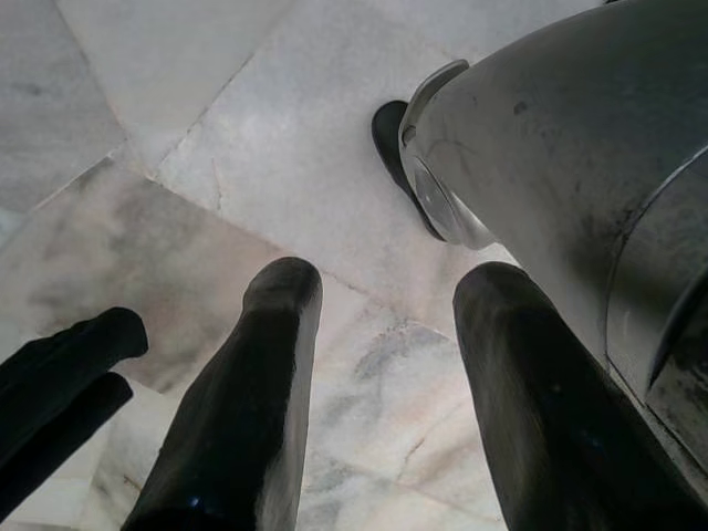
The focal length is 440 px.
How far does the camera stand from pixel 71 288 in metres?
0.63

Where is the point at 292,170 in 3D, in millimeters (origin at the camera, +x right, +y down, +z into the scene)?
(-80, -124, 568)

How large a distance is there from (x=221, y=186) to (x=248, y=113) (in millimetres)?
100

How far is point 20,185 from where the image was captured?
0.58 meters

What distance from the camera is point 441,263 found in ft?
1.97

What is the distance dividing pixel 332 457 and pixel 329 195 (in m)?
0.42

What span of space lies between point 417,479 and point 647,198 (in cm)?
73.2

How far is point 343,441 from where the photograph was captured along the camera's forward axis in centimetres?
69.8

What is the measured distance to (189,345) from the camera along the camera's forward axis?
25.65 inches

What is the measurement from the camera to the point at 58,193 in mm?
585

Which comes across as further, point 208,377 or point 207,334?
point 207,334

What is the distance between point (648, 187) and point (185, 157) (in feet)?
1.86

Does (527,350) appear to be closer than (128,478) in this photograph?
Yes

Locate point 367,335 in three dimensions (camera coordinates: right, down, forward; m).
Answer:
(0.019, 0.100, 0.639)

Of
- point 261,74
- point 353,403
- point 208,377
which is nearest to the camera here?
point 208,377

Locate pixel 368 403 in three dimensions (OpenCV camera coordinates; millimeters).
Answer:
(22, 209, 674)

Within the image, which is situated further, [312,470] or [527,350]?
[312,470]

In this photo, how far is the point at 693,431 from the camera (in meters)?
0.08

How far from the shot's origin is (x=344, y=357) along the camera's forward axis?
0.65 m

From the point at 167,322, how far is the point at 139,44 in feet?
1.21

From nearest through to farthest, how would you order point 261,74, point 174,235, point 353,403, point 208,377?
1. point 208,377
2. point 261,74
3. point 174,235
4. point 353,403

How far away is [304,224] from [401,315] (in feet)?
0.61

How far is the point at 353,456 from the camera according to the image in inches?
27.82
